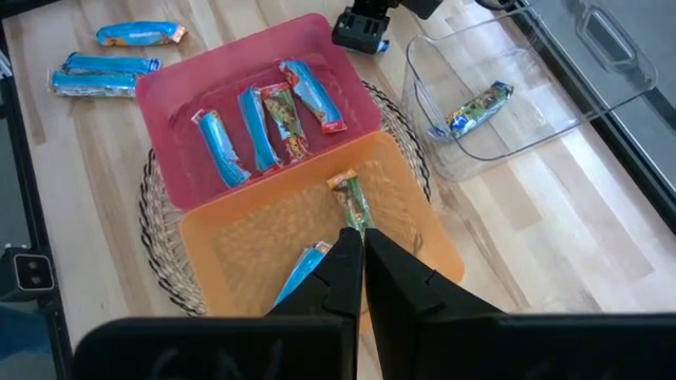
Depth comparison of point (x=277, y=274) and point (x=48, y=83): the farther is point (x=48, y=83).
Point (x=501, y=236) lies at roughly 43 cm from the camera.
Relative to the camera, point (x=430, y=109) sits at a depth of 48 cm.
From the viewpoint of this photo, point (x=18, y=282) is 36 cm away.
The estimated distance from point (x=430, y=109) to point (x=128, y=49) is 45 cm.
Ranking point (x=128, y=49) and point (x=191, y=187) by depth, the farther comes out as point (x=128, y=49).
